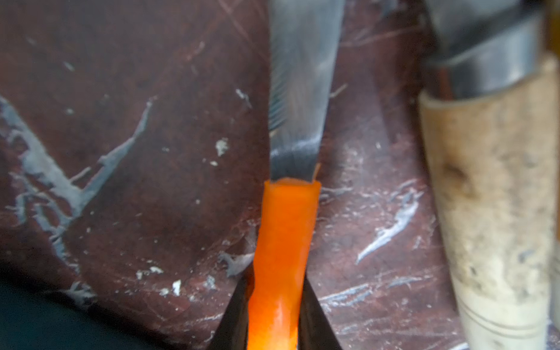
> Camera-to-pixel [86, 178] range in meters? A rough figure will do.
about 0.07 metres
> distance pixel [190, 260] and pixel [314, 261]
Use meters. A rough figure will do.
about 0.05 metres
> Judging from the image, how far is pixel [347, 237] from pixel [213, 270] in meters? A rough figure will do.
about 0.06 metres
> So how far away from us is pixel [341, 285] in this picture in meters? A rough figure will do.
about 0.10 metres
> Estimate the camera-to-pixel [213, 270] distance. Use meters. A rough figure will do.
about 0.09 metres
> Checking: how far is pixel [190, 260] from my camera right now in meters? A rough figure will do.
about 0.09 metres
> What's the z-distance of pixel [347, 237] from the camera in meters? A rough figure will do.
about 0.08 metres
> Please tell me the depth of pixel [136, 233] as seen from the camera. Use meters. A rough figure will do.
about 0.08 metres
